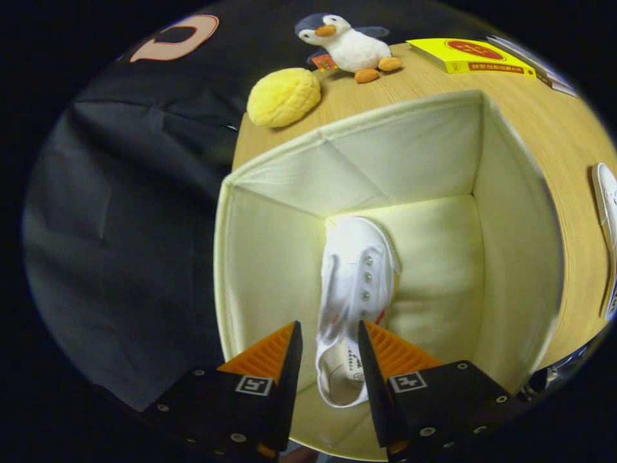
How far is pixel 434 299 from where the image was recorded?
187mm

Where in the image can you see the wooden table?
(557, 141)

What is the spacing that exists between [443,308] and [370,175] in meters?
0.18

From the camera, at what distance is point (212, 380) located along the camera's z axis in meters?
0.06

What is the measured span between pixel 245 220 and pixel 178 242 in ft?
2.36

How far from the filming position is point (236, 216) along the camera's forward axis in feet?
0.56

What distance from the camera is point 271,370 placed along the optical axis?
0.08 meters

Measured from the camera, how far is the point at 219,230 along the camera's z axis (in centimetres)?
15.9

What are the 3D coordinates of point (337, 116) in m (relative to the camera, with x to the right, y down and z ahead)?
(0.048, -0.241, 0.330)

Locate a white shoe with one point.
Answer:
(355,289)

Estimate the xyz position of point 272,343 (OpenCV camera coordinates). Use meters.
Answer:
(-0.023, 0.078, 0.112)

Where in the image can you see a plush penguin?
(348, 45)

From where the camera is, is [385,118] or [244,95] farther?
[244,95]

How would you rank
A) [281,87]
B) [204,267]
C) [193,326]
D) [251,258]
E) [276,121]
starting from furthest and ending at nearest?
1. [204,267]
2. [193,326]
3. [276,121]
4. [281,87]
5. [251,258]

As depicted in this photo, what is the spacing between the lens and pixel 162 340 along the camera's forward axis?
0.52 m

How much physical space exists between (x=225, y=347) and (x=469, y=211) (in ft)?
0.90

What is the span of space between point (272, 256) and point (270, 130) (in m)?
0.40

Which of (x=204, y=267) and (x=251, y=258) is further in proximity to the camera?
(x=204, y=267)

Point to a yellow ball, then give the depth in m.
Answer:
(284,96), 0.306 m

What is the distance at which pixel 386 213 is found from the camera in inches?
8.93

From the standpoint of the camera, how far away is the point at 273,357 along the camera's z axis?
0.308 ft

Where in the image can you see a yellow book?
(470, 56)

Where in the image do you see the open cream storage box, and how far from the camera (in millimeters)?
(422, 154), 118 millimeters
